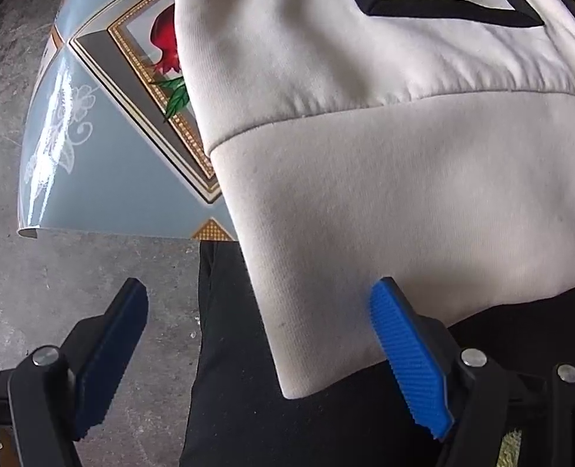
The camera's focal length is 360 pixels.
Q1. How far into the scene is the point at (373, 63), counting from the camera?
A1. About 13.0 cm.

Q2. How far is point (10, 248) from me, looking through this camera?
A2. About 60.2 cm.

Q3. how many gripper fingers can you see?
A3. Two

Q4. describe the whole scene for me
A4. A gripper with blue-padded fingers is over a pale off-white piece of fabric with a stitched seam. Black material lies beneath it, and a glossy blue-grey item with a framed red flower design is at the upper left. The surface underneath is speckled grey.

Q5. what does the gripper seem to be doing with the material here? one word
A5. Grasping

